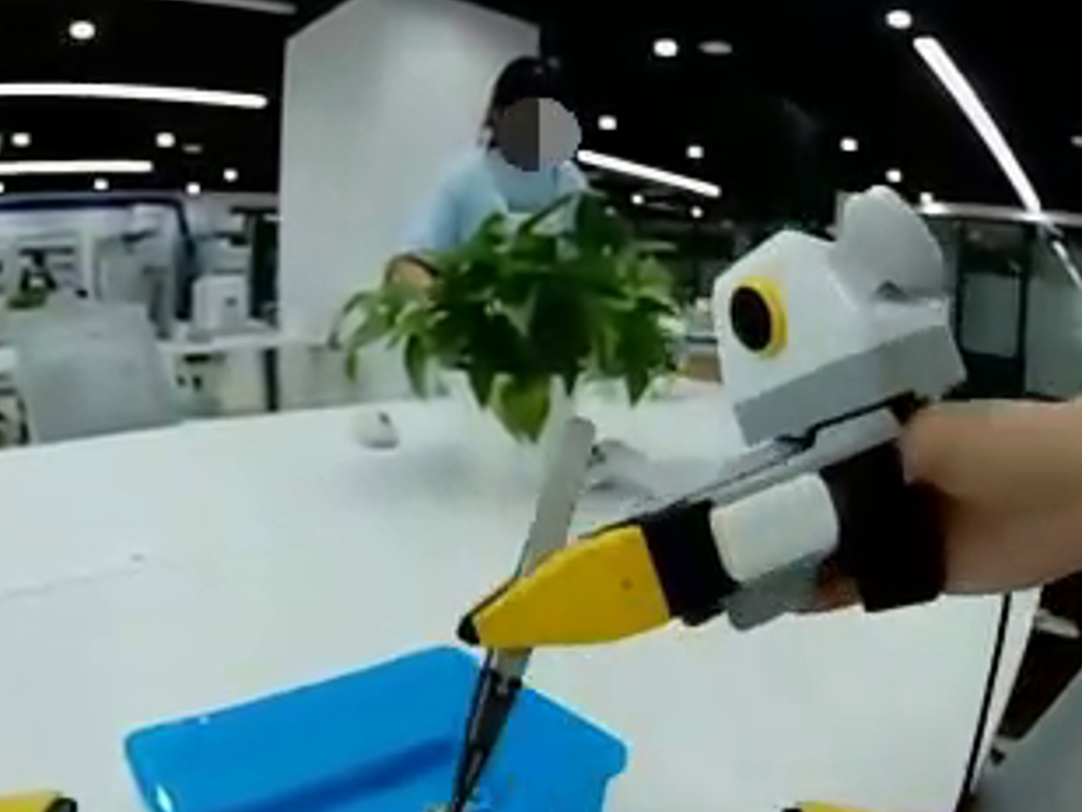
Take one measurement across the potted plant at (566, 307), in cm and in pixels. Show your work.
True span ≈ 31.5 cm
Edge pixels: (407, 370), (661, 270)
Apparent span = √((661 - 407)² + (370 - 270)²) = 273 px
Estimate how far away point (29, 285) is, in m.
4.58
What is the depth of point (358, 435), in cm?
106.6
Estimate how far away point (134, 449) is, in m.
1.00
